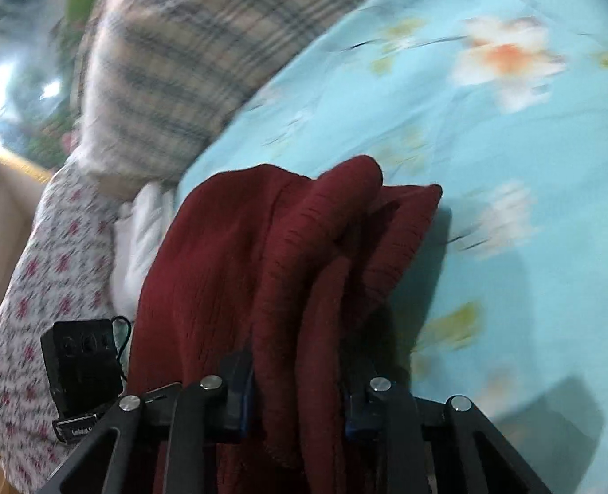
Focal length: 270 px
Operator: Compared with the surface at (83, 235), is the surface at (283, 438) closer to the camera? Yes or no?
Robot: Yes
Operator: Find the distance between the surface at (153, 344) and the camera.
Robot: About 6.2 in
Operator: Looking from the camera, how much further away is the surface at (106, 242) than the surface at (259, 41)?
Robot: About 15.3 in
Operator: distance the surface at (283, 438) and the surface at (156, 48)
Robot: About 18.7 in
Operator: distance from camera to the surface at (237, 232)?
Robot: About 6.2 in
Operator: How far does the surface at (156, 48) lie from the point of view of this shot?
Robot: About 11.3 in
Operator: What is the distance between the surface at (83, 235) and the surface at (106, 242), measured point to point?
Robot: About 3.4 in
